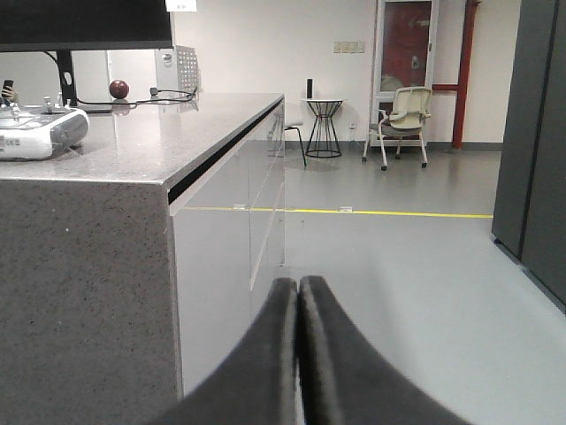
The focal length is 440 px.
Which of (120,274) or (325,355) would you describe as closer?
(325,355)

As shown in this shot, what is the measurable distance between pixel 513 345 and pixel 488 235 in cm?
124.9

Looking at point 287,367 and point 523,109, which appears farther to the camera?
point 523,109

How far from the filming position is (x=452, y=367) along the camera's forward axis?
1555 mm

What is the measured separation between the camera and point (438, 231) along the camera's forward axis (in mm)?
2856

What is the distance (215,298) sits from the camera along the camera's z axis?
777mm

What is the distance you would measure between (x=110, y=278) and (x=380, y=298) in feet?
5.437

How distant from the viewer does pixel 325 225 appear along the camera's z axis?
2.984 meters

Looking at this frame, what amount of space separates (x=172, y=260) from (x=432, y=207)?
310.8cm

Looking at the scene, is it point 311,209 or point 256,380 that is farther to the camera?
point 311,209

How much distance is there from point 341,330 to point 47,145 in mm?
614

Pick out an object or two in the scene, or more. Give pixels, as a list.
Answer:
- stone-topped bench (133,142)
- office chair (402,116)

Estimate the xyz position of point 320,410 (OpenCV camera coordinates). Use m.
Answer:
(0.008, 0.035, 0.072)

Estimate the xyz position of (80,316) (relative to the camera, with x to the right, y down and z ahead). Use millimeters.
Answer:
(-252, 162, 582)

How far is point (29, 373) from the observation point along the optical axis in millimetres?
609

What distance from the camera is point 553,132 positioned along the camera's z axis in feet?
6.677

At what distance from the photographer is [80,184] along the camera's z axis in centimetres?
52.5

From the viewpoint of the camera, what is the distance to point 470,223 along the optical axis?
9.864 feet
